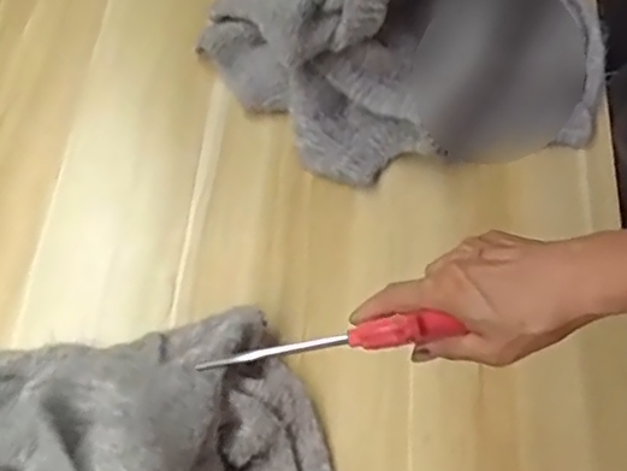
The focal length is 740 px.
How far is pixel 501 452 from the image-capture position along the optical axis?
61.4 centimetres

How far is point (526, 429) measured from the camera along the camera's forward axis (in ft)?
2.019

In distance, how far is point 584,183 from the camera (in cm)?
74.9

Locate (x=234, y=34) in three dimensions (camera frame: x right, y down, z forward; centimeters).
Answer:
(-8.1, -20.5, 76.8)

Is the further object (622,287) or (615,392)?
(615,392)

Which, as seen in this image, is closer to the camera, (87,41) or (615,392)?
(615,392)

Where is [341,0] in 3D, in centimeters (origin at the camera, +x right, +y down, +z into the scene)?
(2.4, -20.3, 64.7)

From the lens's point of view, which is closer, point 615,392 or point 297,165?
point 615,392

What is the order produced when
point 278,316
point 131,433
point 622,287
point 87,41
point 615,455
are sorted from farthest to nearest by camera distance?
1. point 87,41
2. point 278,316
3. point 615,455
4. point 131,433
5. point 622,287

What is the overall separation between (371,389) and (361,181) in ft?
0.675

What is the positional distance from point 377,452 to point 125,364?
0.224m

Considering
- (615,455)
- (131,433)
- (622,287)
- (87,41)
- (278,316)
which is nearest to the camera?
(622,287)

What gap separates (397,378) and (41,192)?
1.277 ft

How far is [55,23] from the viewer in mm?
840

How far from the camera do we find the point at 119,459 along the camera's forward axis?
47.5 cm

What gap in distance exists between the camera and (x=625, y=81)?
1.037 metres

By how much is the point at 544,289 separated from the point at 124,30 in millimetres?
600

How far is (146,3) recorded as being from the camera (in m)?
0.844

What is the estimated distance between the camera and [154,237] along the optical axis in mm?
716

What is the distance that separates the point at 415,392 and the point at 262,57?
1.208 feet

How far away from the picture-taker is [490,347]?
1.438 ft

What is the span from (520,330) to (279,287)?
0.306m

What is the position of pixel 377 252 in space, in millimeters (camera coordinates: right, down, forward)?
(61, 16, 704)
